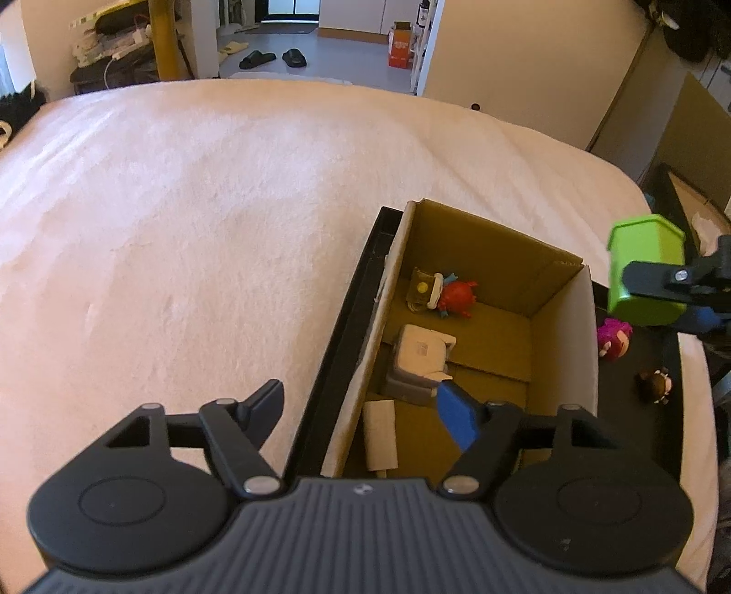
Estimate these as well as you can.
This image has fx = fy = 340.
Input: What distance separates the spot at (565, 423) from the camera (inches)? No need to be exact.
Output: approx. 3 in
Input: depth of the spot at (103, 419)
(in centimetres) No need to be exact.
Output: approx. 22 cm
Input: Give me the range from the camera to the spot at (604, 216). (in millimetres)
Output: approx. 452 mm
